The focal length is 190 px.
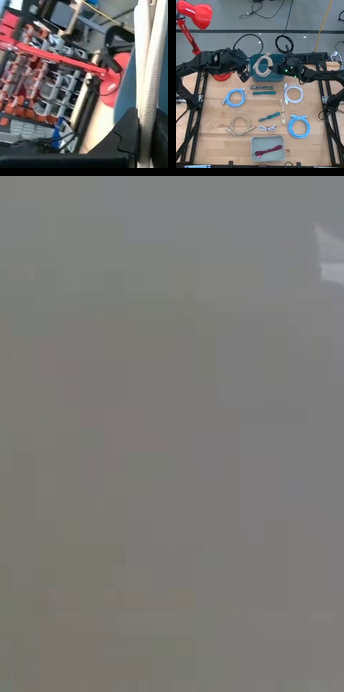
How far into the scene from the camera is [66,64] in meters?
0.478

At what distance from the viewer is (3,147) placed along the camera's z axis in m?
0.533

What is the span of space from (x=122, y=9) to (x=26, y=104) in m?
1.939

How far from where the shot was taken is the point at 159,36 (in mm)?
81

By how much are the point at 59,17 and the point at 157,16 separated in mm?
2131

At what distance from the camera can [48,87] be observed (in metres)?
2.204

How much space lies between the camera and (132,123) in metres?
0.078

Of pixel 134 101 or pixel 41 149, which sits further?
pixel 41 149

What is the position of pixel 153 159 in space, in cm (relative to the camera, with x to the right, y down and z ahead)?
(3.1, 3.4, 8.2)

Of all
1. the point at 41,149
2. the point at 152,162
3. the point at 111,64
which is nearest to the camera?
the point at 152,162

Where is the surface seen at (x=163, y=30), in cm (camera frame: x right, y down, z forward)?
(3.7, -2.5, 8.2)

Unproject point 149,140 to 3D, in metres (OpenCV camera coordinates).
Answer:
(0.029, 0.026, 0.081)

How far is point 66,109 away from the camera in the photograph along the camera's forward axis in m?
2.248

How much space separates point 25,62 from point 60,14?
0.618 m

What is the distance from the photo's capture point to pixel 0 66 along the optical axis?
207.4 centimetres

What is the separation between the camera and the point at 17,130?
2627 millimetres

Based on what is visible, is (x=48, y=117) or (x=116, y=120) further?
(x=48, y=117)

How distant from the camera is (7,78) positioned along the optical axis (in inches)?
83.17

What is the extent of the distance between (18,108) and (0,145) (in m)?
2.038

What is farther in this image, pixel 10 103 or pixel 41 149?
pixel 10 103

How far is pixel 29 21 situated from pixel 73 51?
538 mm

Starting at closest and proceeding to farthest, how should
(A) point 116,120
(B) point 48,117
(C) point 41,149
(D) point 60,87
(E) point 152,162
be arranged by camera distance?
1. (E) point 152,162
2. (A) point 116,120
3. (C) point 41,149
4. (D) point 60,87
5. (B) point 48,117

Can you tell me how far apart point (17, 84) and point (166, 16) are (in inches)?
87.66
